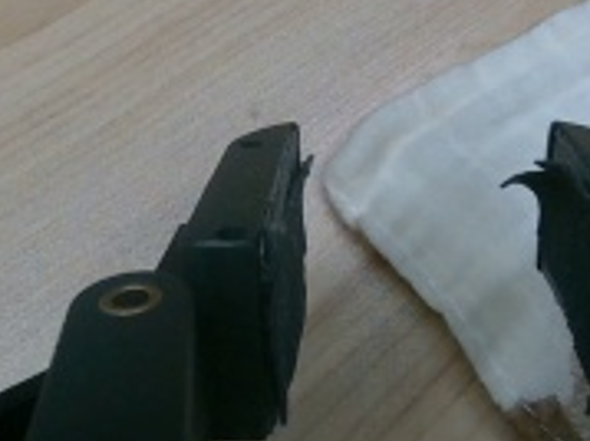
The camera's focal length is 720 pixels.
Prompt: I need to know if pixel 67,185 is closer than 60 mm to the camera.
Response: No

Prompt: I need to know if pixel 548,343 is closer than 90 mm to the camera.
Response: No

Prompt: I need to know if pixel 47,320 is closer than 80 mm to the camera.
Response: No

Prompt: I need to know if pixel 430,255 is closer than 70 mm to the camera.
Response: No

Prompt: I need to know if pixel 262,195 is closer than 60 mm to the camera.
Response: No

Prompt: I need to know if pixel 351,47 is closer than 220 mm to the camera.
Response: Yes

